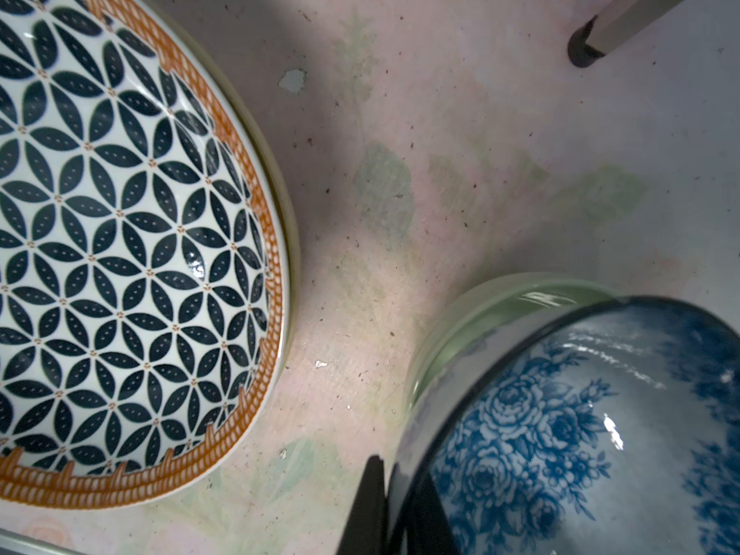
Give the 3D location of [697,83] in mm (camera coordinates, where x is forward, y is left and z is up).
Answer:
(154, -165, 92)

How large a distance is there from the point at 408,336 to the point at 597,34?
157 millimetres

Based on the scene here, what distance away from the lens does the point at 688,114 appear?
15.7 centimetres

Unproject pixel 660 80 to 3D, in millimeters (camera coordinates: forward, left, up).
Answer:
(154, -145, 92)

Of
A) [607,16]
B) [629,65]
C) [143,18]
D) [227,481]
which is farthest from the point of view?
[227,481]

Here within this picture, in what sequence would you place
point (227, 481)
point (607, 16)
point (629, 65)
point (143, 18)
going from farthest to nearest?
point (227, 481)
point (629, 65)
point (607, 16)
point (143, 18)

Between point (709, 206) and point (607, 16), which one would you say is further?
point (709, 206)

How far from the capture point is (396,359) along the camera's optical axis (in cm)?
18.7

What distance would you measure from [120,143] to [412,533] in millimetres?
169

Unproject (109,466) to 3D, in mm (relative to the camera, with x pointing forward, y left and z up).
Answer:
(157, 122, -83)

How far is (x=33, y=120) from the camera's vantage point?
14.2 centimetres

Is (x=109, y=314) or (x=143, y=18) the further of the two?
(x=109, y=314)

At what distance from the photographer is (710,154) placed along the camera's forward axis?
161 mm

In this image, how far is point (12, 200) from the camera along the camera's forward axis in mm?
151

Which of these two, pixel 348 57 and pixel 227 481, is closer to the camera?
pixel 348 57

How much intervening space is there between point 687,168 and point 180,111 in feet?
0.796

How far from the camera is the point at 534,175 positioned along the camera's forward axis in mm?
164

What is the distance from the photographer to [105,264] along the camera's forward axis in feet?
0.511

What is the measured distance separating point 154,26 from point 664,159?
0.747ft

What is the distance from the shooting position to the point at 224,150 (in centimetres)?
12.1

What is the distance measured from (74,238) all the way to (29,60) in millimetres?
63

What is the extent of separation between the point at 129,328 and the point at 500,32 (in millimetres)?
220

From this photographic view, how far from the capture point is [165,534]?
0.214 meters
